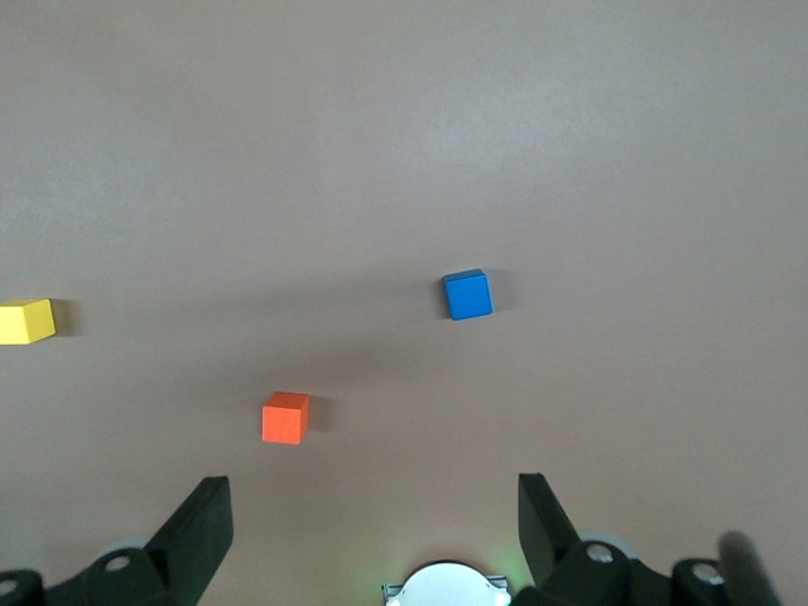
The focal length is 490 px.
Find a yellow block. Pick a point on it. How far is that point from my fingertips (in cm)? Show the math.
Where the fingertips would meet: at (375, 482), depth ~ 16.4 cm
Yellow block: at (27, 318), depth ~ 61.2 cm
Ahead = object depth - fingertip depth = 61.2 - 16.4 = 44.8 cm
Right of the fingertips ~ -47.0 cm
Down from the fingertips ~ -4.2 cm
Distance = sqrt(ahead**2 + right**2 + down**2) = sqrt(44.8**2 + (-47.0)**2 + (-4.2)**2) = 65.1 cm
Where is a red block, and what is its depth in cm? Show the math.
Pixel: (284, 410)
Opposite edges: (285, 393), (285, 442)
Apparent span = 442 - 393 = 49 px
Real span ~ 6.5 cm
Distance from the camera = focal length * real span / apparent span = 490 * 6.5 / 49 = 65.0 cm
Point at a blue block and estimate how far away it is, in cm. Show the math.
Pixel: (467, 287)
Opposite edges: (463, 271), (472, 317)
Apparent span = sqrt((472 - 463)**2 + (317 - 271)**2) = 47 px
Real span ~ 5.8 cm
Distance from the camera = focal length * real span / apparent span = 490 * 5.8 / 47 = 60.5 cm
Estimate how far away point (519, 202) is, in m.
0.607
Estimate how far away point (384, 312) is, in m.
0.643
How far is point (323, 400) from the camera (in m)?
0.672
